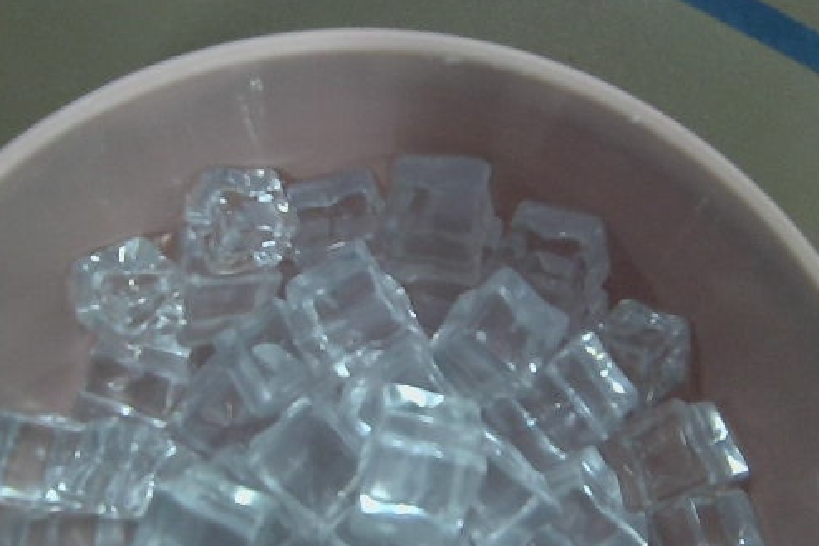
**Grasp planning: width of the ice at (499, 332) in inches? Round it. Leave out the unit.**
1

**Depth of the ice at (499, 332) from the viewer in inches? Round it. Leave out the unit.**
7

